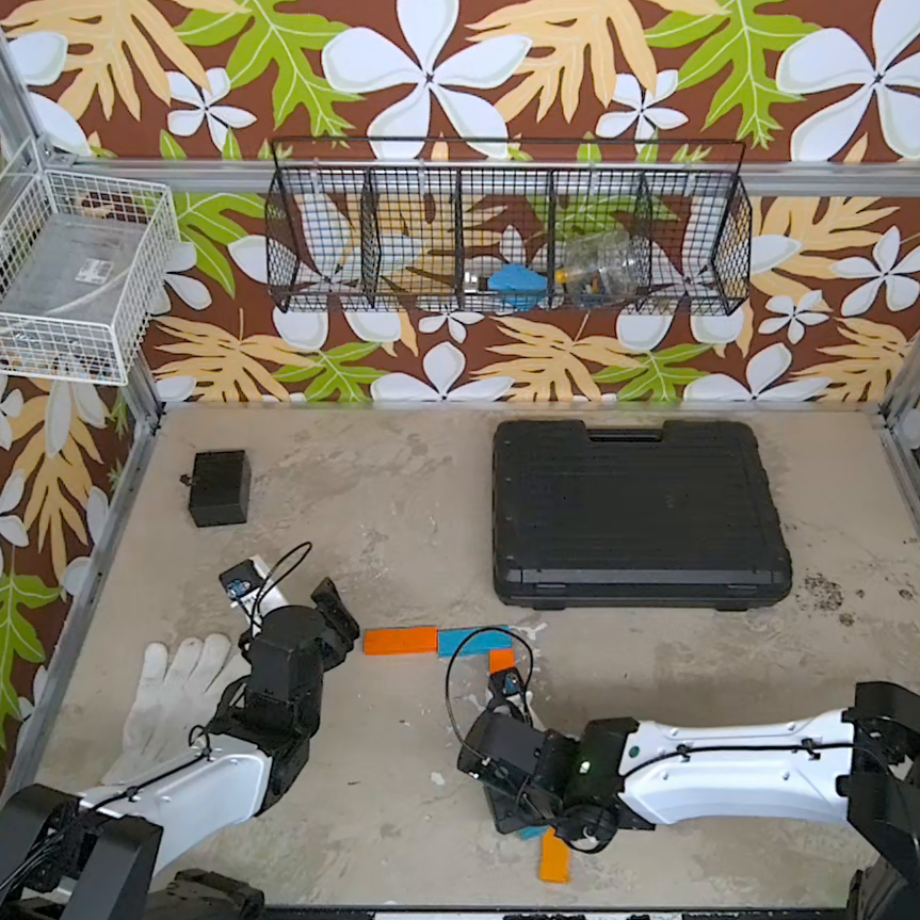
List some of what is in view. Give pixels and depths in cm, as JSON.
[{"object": "white wire basket", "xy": [54, 287], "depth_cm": 86.1}, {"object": "black wire basket", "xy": [370, 224], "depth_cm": 97.8}, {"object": "small black box", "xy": [219, 482], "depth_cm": 108.7}, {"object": "blue object in basket", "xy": [519, 286], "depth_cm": 96.4}, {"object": "black plastic tool case", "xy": [679, 513], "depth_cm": 100.8}]
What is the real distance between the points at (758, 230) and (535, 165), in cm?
32.1
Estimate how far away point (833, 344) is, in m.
1.19
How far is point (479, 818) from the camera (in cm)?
84.7
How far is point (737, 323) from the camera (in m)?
1.16
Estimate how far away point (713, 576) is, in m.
0.95
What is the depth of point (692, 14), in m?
0.82
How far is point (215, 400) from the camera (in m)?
1.27
